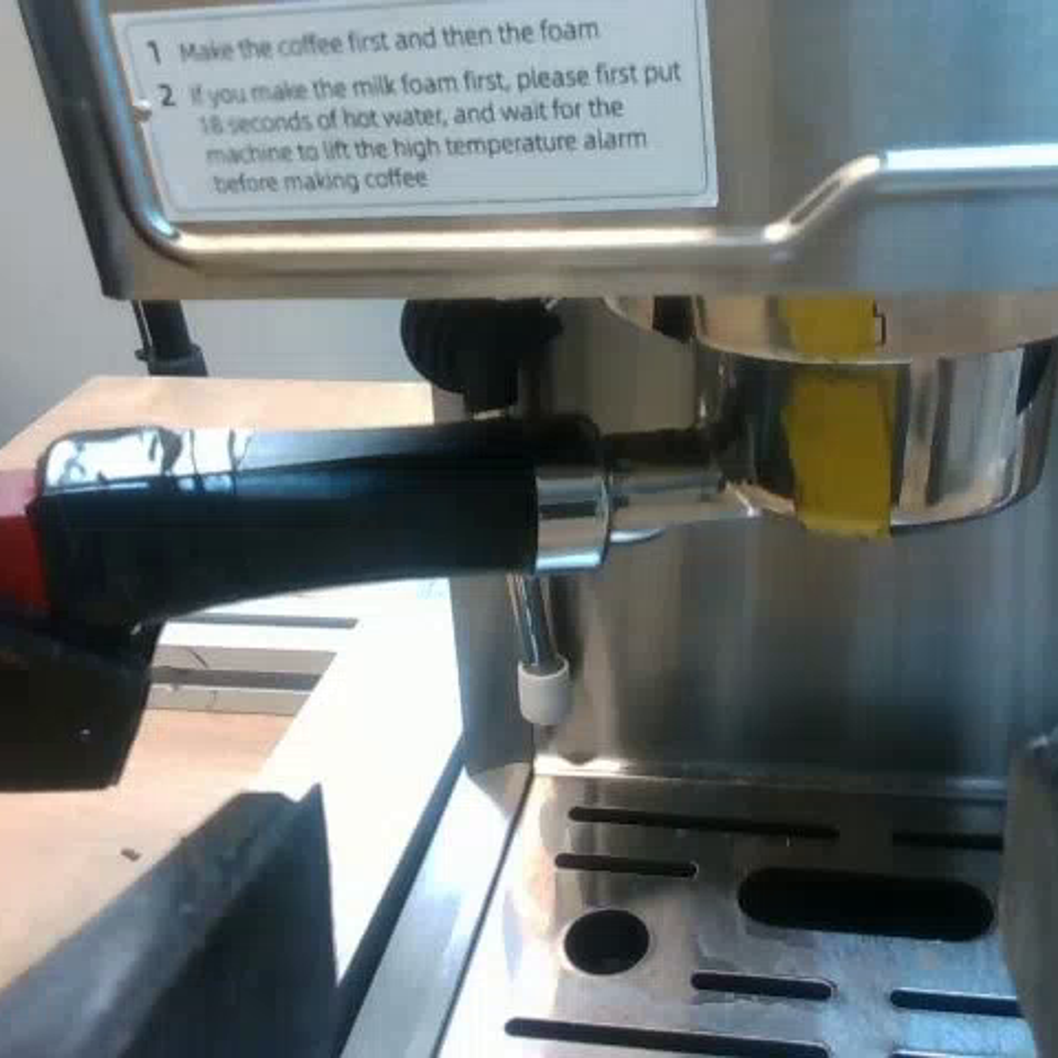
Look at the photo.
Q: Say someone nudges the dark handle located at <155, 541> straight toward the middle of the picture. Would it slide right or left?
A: right
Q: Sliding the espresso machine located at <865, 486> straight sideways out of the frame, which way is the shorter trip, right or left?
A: right
